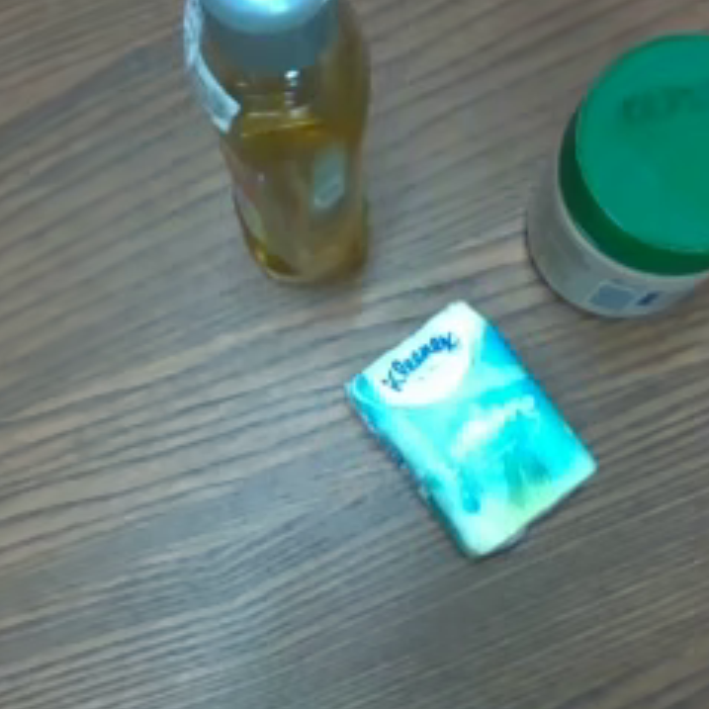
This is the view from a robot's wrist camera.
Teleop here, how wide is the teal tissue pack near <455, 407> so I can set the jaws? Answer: ~5.0 cm
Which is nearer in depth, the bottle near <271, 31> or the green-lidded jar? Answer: the bottle
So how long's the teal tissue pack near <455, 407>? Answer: ~7.2 cm
